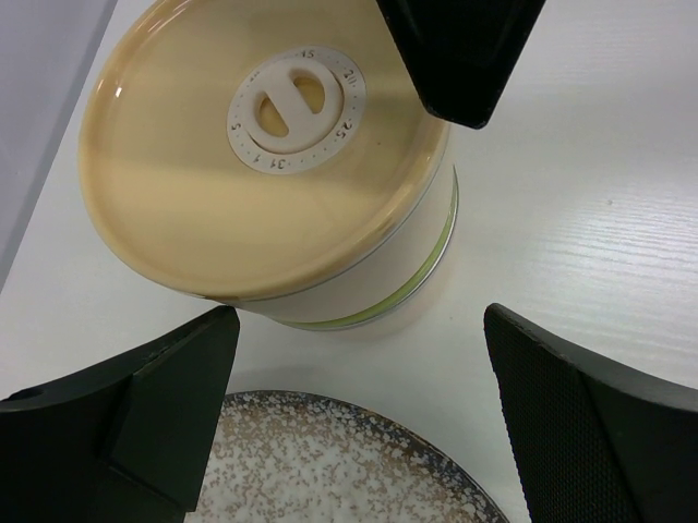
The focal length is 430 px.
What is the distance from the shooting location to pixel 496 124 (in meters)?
0.251

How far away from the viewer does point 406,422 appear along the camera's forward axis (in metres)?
0.219

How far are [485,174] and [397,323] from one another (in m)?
0.099

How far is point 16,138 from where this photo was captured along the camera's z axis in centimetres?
33.5

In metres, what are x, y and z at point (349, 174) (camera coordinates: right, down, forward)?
(-0.001, -0.023, 0.111)

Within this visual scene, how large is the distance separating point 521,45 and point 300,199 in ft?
0.206

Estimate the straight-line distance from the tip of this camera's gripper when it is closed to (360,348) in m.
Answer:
0.091

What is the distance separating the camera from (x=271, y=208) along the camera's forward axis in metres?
0.115

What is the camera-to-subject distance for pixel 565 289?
0.713ft

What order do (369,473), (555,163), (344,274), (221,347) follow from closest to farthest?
(344,274), (221,347), (369,473), (555,163)

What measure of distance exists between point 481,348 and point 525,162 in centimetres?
10.7

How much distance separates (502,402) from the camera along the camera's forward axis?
0.132m

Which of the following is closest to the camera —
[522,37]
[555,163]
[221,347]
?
[522,37]

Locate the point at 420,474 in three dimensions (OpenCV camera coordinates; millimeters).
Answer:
(31, 99, 197)

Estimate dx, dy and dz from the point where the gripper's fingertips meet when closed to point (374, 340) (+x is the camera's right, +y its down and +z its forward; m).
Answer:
(0.010, 0.024, 0.086)

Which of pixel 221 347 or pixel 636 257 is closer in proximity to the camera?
pixel 221 347

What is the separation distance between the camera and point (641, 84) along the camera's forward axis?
235 mm

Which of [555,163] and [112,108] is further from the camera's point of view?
[555,163]

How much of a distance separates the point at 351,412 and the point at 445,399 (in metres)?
0.049

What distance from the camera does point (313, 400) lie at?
0.212 meters

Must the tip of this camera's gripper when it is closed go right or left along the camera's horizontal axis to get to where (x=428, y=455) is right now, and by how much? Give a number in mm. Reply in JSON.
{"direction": "right", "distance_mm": 33}

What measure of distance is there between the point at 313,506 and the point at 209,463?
6.3cm

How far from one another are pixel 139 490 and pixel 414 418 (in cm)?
15.6

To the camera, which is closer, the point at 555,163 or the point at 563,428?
the point at 563,428

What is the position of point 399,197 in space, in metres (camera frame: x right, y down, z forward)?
(0.011, -0.015, 0.102)

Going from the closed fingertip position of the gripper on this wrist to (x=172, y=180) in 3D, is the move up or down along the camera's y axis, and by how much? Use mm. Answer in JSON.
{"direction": "up", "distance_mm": 43}

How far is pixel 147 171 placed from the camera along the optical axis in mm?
129
